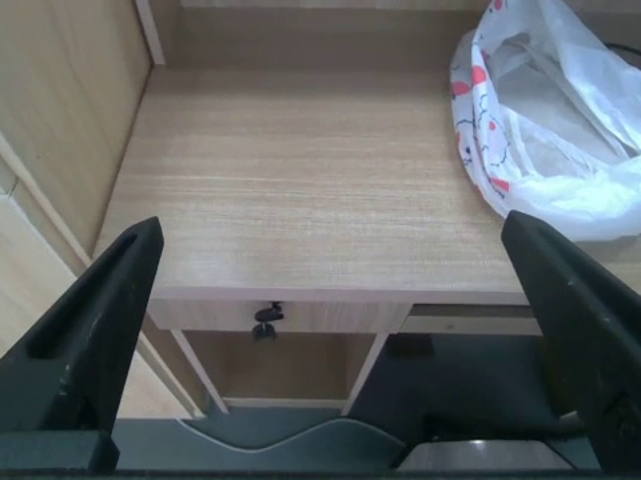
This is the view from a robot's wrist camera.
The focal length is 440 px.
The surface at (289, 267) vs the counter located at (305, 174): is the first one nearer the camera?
Yes.

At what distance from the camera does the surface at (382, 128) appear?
52.7 cm.

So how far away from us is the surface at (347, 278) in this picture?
41.0 cm.

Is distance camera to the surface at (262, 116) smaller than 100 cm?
Yes.

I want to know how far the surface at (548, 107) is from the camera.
56.4 cm.

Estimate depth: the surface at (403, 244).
43.6 cm.

